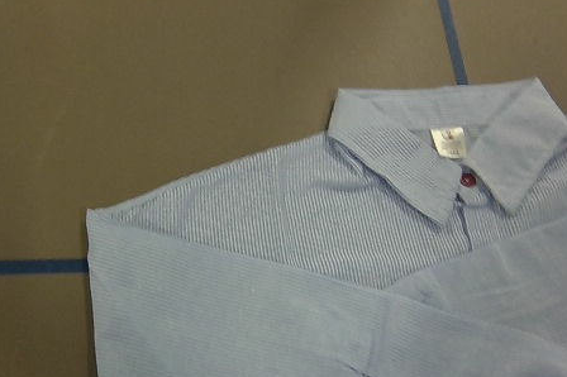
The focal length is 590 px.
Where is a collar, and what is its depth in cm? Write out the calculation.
Location: (373, 122)
Opposite edges: (357, 158), (557, 147)
Span in pixels = sqrt((557 - 357)**2 + (158 - 147)**2) = 200 px
Real span ~ 16.1 cm
Depth = focal length * real span / span in pixels = 590 * 16.1 / 200 = 47.5 cm
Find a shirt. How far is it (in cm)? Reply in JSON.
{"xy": [261, 367], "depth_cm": 38.1}
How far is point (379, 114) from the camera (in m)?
0.457
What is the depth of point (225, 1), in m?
0.485
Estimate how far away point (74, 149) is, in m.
0.429
